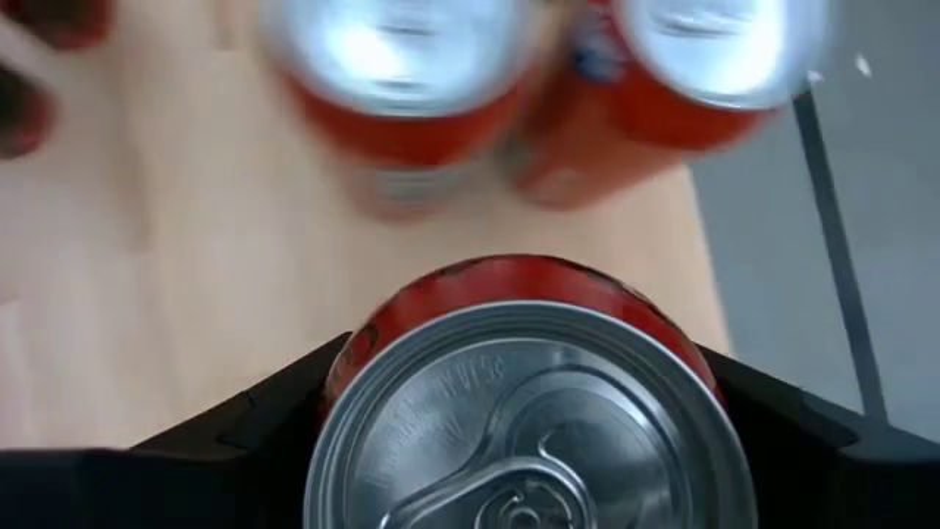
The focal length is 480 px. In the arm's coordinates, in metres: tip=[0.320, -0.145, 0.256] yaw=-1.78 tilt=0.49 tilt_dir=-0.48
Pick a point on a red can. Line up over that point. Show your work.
Red can: pixel (69, 22)
Where the gripper would land: (514, 348)
Offset right in the image: about -0.247 m
Offset up in the image: about 0.202 m
Image right, in the arm's axes = (cos(yaw), sin(yaw)) = (cos(-1.78), sin(-1.78)) = (-0.208, -0.978)
Image up, in the arm's axes = (-sin(yaw), cos(yaw)) = (0.978, -0.208)
Move = offset right * image right + offset up * image up = -0.247 * (-0.208, -0.978) + 0.202 * (0.978, -0.208) = (0.249, 0.200) m
New position = tip + move = (0.320, -0.145) + (0.249, 0.200) = (0.569, 0.055) m
Length of the move = sqrt(0.249^2 + 0.200^2) = 0.319 m
Lined up before moving (within 0.02 m)? 0.319 >= 0.02, so no
